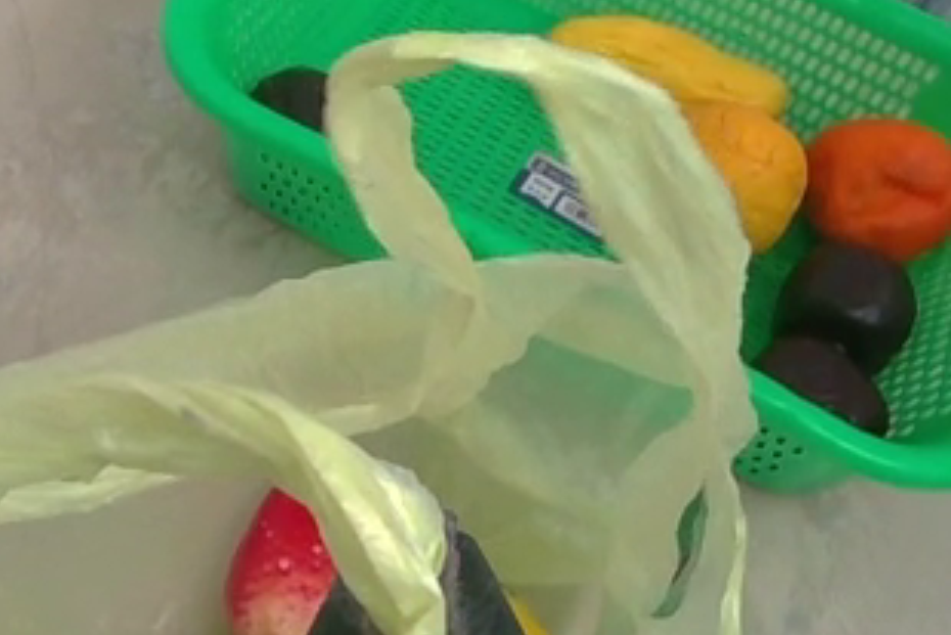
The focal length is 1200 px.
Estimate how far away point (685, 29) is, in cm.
63.3
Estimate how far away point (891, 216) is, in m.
0.560
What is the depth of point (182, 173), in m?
0.554
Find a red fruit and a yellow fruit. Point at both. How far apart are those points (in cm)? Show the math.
Red fruit: at (277, 578), depth ≈ 40.0 cm
Yellow fruit: at (716, 65), depth ≈ 59.3 cm
Gap across the image ≈ 27.5 cm
Depth gap = 59.3 − 40.0 = 19.3 cm
Distance = √(gap across the image² + depth gap²) = √(27.5² + 19.3²) = 33.6 cm
